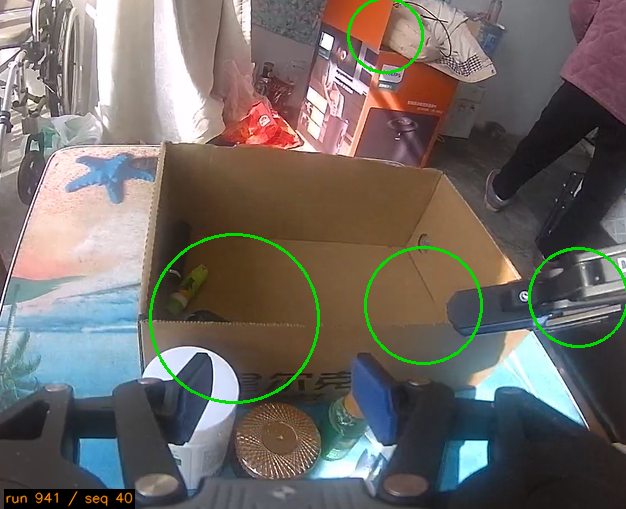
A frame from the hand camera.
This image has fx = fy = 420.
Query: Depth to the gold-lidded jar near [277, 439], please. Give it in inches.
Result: 10.3 inches, roughly.
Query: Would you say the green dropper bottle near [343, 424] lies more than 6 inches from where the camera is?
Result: Yes
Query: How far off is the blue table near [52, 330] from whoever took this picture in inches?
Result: About 12.6 inches from the camera.
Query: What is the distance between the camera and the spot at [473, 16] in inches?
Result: The camera is 78.9 inches from the spot at [473, 16].
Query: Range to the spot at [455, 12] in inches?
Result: About 57.7 inches from the camera.
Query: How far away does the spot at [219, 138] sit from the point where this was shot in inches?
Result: Maybe 63.1 inches.
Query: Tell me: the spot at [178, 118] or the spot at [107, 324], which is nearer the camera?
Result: That would be the spot at [107, 324].
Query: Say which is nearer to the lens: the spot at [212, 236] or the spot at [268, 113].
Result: The spot at [212, 236] is closer.
